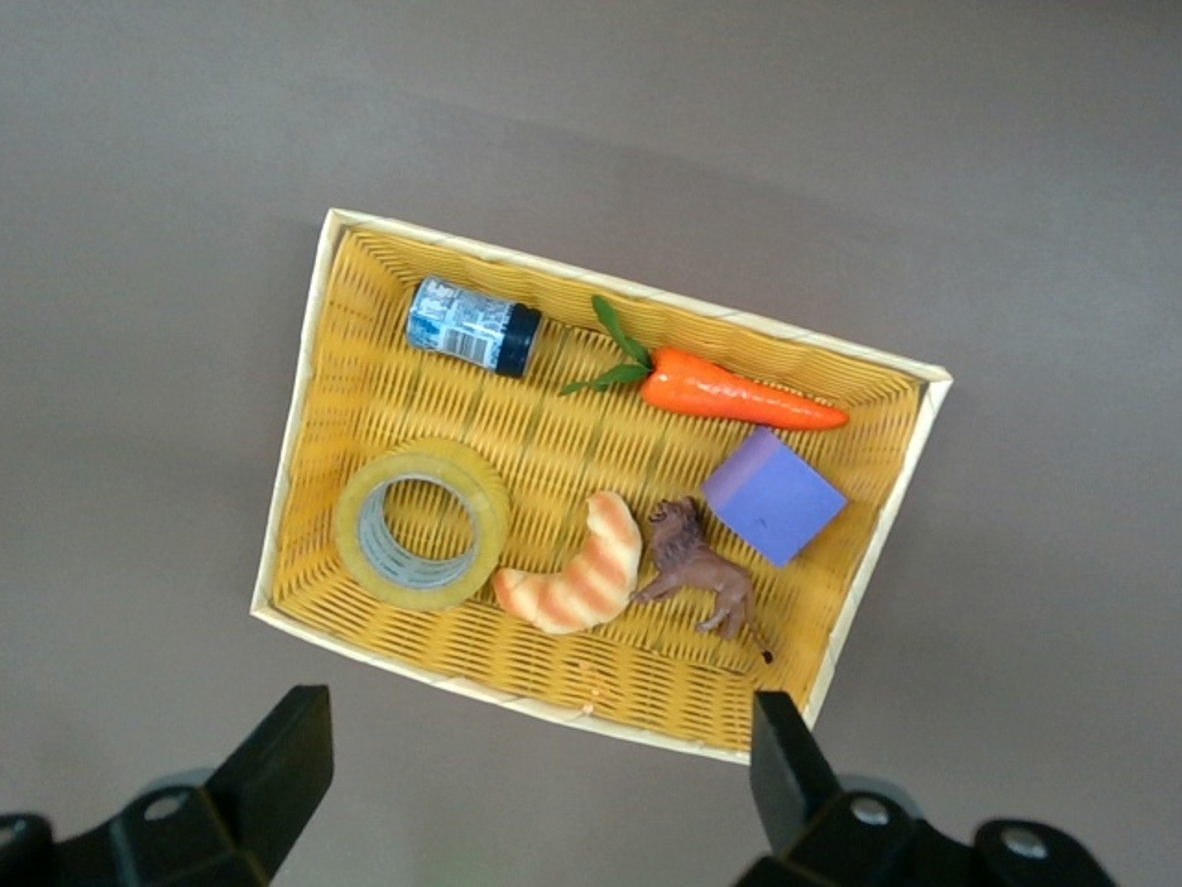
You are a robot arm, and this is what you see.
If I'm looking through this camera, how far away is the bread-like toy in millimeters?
497

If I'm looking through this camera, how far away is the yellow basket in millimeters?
515

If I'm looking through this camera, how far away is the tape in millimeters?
490

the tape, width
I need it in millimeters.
118

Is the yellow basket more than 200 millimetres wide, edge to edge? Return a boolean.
True

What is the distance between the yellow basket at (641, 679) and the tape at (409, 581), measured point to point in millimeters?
180

